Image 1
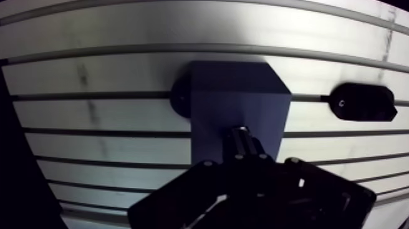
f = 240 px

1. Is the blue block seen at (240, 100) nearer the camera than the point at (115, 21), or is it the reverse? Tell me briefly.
The blue block seen at (240, 100).
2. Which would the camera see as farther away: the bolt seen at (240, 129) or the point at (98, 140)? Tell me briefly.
It would be the point at (98, 140).
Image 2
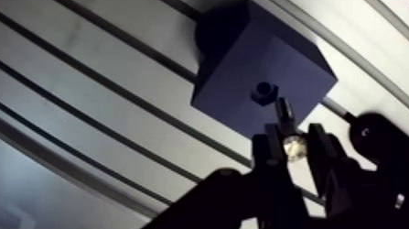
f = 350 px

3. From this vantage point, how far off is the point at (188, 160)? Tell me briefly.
14.3 inches.
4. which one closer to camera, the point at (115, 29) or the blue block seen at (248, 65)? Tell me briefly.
Going with the blue block seen at (248, 65).
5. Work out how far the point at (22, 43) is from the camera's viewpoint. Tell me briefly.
Depth: 12.2 inches.
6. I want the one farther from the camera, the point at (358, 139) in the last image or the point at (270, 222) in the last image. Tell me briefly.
The point at (358, 139) in the last image, by depth.
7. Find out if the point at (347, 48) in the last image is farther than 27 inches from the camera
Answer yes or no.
no
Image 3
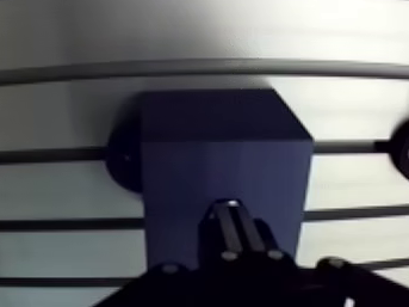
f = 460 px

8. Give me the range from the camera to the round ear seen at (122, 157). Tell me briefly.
9.9 inches, roughly.
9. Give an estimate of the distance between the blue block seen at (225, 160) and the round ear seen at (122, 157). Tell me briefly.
approx 3.1 inches
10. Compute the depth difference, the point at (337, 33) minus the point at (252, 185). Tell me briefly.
The point at (337, 33) is 1.8 inches farther back.
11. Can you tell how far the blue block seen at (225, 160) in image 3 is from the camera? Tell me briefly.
It's roughly 7.7 inches from the lens.
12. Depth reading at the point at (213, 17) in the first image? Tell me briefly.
The depth is 8.1 inches.
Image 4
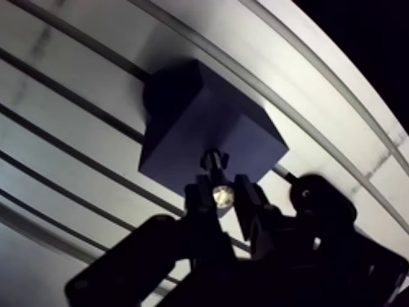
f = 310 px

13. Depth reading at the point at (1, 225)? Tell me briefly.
The depth is 11.9 inches.
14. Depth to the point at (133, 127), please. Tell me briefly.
That's 10.6 inches.
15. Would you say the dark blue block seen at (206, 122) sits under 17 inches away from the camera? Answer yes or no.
yes
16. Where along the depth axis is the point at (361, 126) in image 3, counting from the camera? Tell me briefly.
Its depth is about 10.8 inches.
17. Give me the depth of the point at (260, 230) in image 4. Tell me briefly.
Close to 5.2 inches.
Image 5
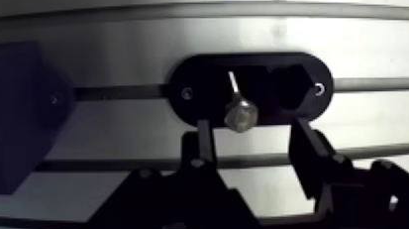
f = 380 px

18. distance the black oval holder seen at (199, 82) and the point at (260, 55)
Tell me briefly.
The distance is about 1.6 inches.
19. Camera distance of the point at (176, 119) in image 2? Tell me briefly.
Approximately 13.5 inches.
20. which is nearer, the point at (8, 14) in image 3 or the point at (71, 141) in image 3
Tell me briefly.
The point at (8, 14) in image 3, I think.
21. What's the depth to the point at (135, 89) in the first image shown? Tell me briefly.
Its depth is about 9.4 inches.
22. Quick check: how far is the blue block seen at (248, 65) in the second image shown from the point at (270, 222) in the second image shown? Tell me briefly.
It comes to 5.8 inches.
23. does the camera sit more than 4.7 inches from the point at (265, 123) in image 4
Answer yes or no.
yes
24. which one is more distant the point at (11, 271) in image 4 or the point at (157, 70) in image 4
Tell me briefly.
It's the point at (11, 271) in image 4.
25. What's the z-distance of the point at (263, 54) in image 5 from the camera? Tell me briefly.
9.1 inches or so.
